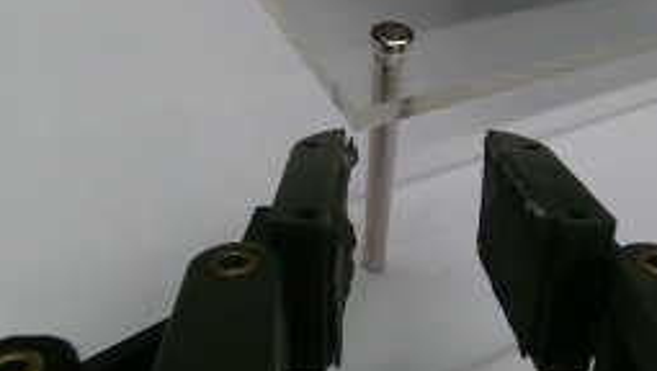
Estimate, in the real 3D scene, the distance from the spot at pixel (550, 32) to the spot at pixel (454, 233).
6.4 centimetres.
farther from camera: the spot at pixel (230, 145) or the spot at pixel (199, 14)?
The spot at pixel (199, 14).
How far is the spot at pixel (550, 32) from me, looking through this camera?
11.1 centimetres.
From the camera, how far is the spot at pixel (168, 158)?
16.1 centimetres.
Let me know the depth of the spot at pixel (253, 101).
17.7 centimetres.
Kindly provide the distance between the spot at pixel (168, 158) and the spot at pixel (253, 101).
3.3 centimetres.
